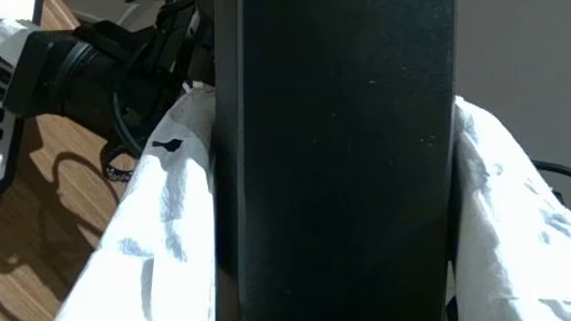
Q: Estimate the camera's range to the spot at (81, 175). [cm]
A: 57.5 cm.
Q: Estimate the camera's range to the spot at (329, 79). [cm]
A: 11.4 cm.
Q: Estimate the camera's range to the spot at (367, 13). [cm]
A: 11.3 cm.
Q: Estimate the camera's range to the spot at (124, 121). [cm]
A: 42.7 cm.
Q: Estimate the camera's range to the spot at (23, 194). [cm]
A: 51.2 cm.
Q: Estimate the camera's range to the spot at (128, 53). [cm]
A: 43.9 cm.
